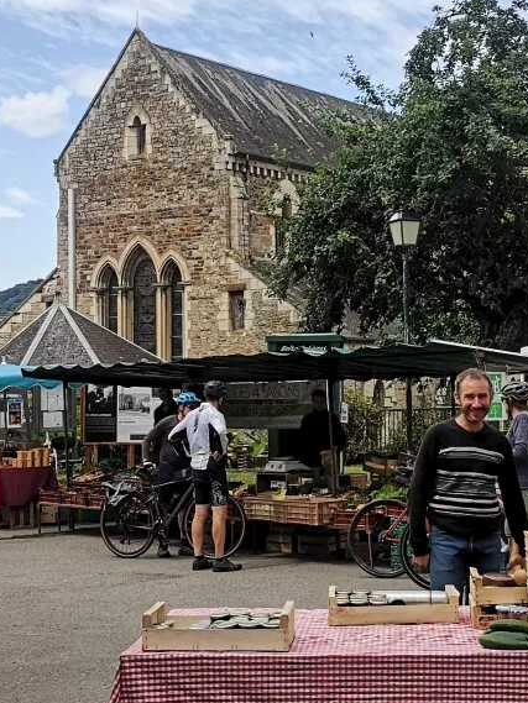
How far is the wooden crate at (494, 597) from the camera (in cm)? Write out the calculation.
Edge pixels: (469, 599), (527, 599)
Physical size ≈ 22.6 cm
Size in the image = 527 - 469 = 58 px
Focal length ≈ 1330 px
Distance = focal length × physical size / size in the image = 1330 × 22.6 / 58 = 518.2 cm
